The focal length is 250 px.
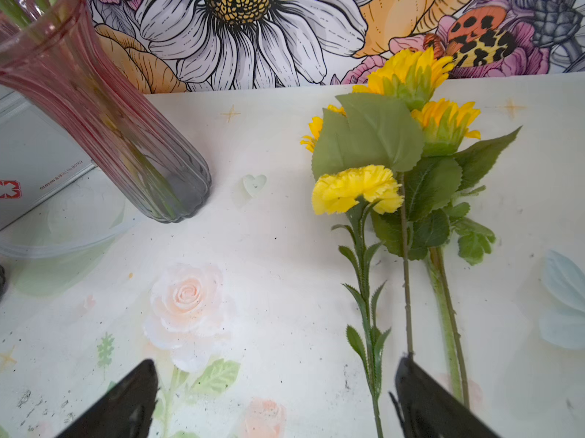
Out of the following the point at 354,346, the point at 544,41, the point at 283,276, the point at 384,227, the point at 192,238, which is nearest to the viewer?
the point at 354,346

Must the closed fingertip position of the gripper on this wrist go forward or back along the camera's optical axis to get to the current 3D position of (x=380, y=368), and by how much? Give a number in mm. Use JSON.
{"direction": "forward", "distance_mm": 113}

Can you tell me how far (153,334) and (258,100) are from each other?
0.345 metres

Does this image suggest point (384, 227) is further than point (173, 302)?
No

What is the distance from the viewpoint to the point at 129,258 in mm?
311

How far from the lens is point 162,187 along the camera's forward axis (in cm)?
26.8

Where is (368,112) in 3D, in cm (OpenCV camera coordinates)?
(7.1, -9.4, 24.3)

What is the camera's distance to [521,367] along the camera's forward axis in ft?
0.734

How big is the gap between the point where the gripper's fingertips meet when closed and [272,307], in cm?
17.9

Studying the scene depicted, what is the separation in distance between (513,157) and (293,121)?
0.271m

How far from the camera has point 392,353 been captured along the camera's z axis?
9.32 inches

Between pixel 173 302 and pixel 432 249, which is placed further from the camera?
pixel 173 302

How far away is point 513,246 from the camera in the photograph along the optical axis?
265 millimetres

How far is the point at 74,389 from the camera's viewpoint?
0.829 ft

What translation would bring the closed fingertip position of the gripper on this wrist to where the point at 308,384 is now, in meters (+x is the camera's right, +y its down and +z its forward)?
(0.021, 0.096, 0.141)

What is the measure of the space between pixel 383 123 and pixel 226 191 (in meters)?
0.206

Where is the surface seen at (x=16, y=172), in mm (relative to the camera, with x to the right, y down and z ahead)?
(-394, -62, 324)

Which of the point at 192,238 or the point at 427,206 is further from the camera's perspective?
the point at 192,238

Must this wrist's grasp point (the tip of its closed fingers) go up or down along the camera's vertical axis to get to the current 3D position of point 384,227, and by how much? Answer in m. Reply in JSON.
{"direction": "up", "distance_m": 0.046}

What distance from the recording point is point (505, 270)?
0.257m

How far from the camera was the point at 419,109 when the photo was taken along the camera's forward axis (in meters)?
0.245

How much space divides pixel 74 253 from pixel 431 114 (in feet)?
1.531

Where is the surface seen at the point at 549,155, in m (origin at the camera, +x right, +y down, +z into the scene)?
(0.287, -0.066, 0.302)

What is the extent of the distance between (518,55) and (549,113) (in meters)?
0.087

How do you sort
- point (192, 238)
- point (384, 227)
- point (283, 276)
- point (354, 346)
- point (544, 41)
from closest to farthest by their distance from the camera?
point (354, 346) < point (384, 227) < point (283, 276) < point (192, 238) < point (544, 41)

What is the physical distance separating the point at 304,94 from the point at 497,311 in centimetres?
34.8

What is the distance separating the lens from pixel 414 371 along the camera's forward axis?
0.085m
